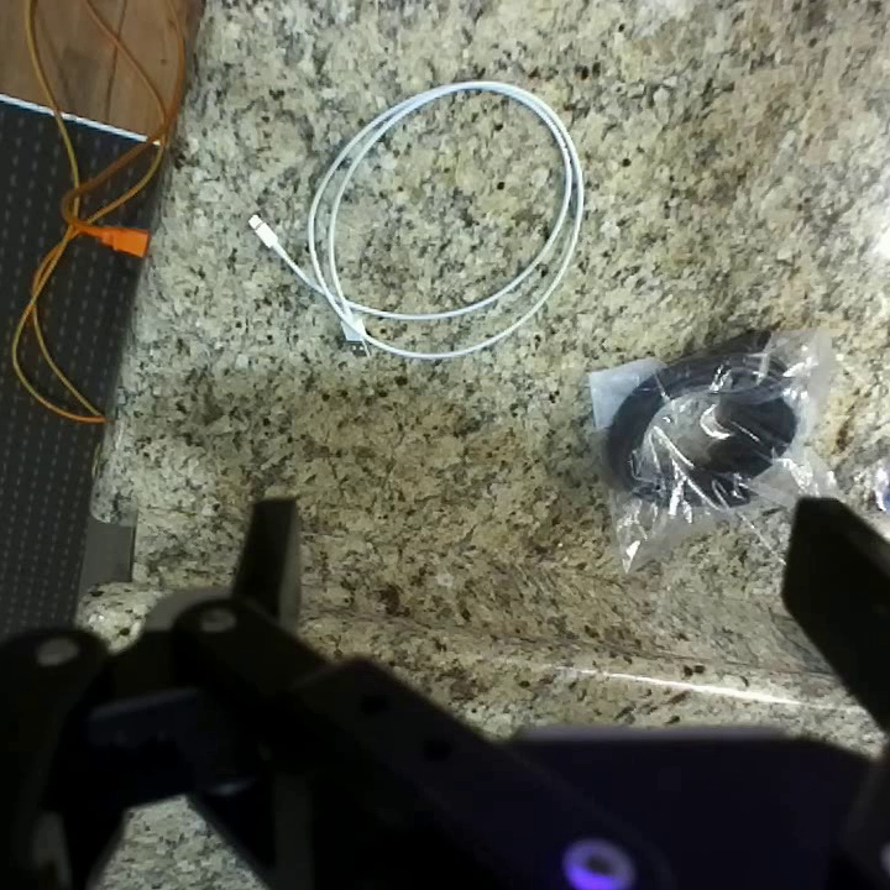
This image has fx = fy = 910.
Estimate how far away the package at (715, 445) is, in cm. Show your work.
Actual size ≈ 14.7 cm
Edges: (603, 473), (817, 420)
Size in the image = √((817 − 603)² + (473 − 420)²) = 220 px
Depth = focal length × actual size ÷ size in the image = 910 × 14.7 ÷ 220 = 60.8 cm
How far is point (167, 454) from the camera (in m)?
0.584
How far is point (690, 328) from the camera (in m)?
0.600
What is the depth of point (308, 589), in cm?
59.0
